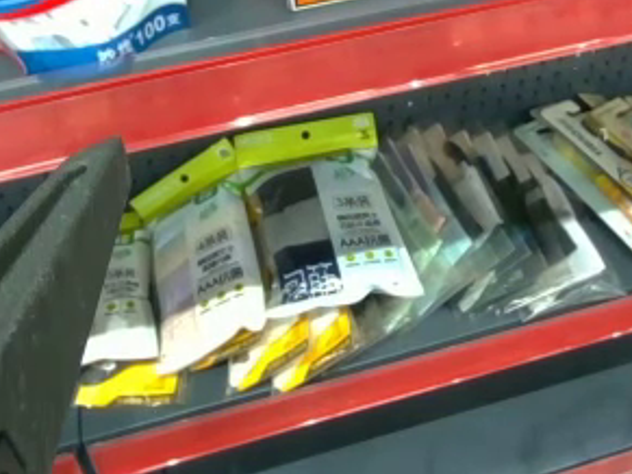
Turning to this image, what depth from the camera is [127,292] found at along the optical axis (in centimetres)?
73.3

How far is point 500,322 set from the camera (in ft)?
2.35

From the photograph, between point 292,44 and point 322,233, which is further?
point 322,233

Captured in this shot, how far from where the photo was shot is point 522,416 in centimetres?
103.4

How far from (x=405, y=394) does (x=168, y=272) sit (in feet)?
0.88

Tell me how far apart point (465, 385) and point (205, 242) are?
503 millimetres

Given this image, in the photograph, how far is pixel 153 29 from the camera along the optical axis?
37.4cm

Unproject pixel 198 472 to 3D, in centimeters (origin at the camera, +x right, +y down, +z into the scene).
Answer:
(-15.8, 31.6, 99.9)

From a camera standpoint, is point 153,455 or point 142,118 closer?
point 142,118

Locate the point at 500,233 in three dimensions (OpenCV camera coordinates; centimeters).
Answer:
(19.0, -0.4, 73.6)

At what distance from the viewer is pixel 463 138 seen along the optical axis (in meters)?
0.82

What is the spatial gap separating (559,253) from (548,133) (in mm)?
188

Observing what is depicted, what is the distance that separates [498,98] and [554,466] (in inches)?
20.31

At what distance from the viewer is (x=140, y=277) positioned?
2.467 ft

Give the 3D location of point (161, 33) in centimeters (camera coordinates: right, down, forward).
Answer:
(-8.3, -10.9, 38.1)

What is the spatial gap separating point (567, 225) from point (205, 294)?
0.38 m

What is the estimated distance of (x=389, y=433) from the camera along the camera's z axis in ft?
3.36

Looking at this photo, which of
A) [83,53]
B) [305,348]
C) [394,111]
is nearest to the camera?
[83,53]

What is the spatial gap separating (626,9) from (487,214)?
0.35m

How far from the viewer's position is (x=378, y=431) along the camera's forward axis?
1.03m

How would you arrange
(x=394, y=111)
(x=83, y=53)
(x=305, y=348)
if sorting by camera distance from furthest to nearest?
(x=394, y=111) > (x=305, y=348) > (x=83, y=53)

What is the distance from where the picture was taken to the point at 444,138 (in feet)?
2.69

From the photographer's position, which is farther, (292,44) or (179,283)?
(179,283)
